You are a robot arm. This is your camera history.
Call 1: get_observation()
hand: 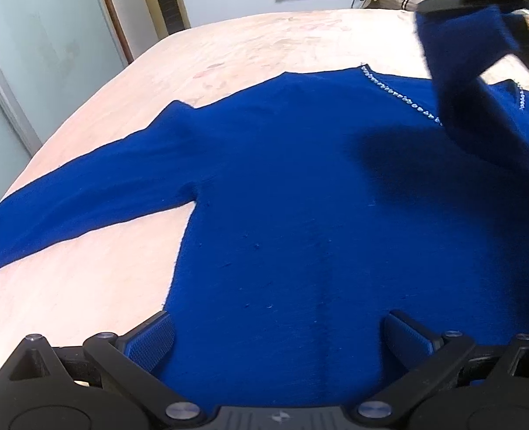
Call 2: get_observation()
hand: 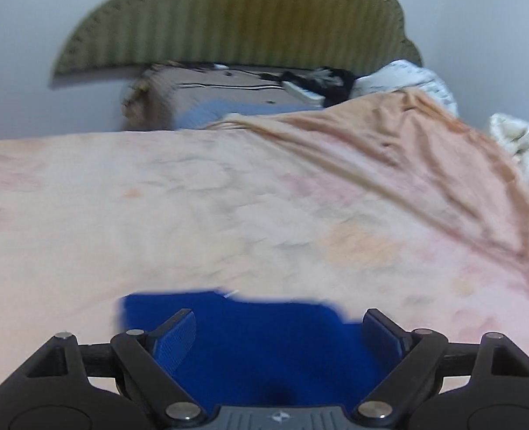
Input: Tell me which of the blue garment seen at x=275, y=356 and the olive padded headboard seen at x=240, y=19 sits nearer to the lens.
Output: blue garment
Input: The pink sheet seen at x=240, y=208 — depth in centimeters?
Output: 42.9
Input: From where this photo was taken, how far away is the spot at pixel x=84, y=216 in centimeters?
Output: 36.4
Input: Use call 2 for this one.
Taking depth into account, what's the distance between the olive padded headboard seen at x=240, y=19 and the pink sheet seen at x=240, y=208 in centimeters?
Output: 114.8
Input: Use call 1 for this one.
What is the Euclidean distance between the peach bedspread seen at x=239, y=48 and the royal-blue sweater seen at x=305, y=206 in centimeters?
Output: 37.1
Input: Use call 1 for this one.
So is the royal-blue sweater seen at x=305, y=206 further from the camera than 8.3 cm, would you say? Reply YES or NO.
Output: YES
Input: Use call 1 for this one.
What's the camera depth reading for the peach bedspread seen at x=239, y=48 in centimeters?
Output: 46.6
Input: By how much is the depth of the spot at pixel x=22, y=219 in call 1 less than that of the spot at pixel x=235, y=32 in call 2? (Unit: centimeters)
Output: 98.3
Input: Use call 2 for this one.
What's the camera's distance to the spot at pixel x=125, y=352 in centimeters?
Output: 8.0
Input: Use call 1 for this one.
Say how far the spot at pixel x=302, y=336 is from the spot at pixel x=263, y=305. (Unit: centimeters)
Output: 2.6
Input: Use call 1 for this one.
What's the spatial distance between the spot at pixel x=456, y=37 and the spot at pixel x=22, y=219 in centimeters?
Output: 37.6
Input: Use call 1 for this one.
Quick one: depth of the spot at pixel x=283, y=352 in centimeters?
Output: 14.3
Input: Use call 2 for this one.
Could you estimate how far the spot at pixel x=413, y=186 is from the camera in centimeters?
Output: 52.3
